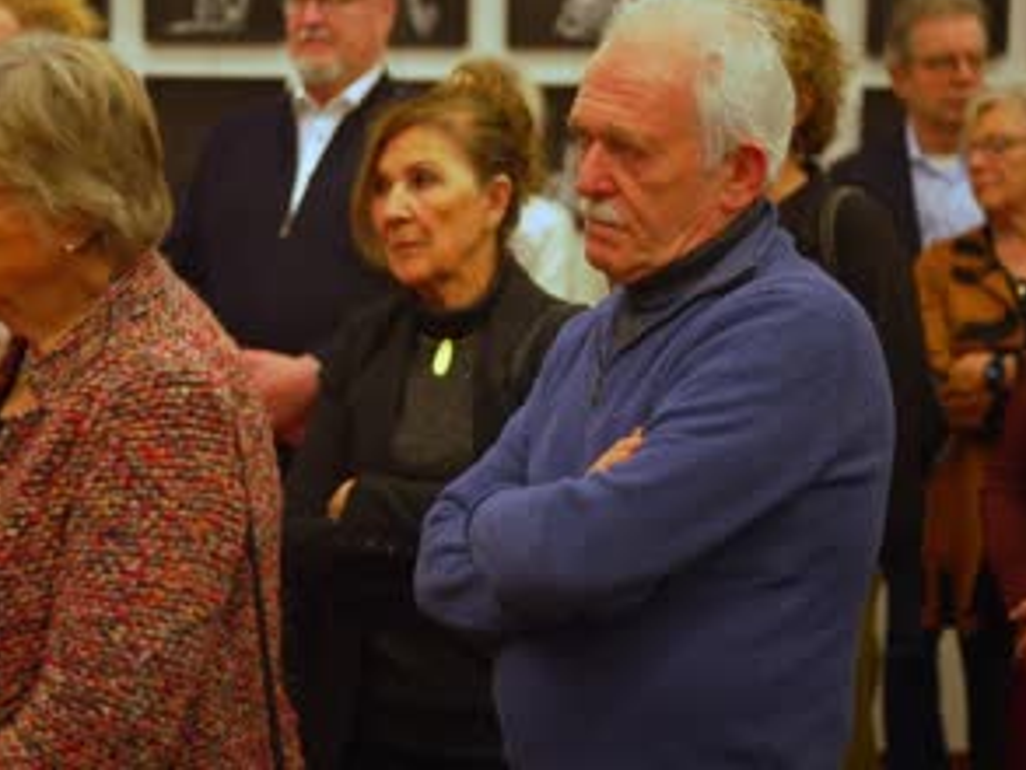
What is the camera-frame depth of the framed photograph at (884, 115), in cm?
560.9
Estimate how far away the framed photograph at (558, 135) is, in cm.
555.5
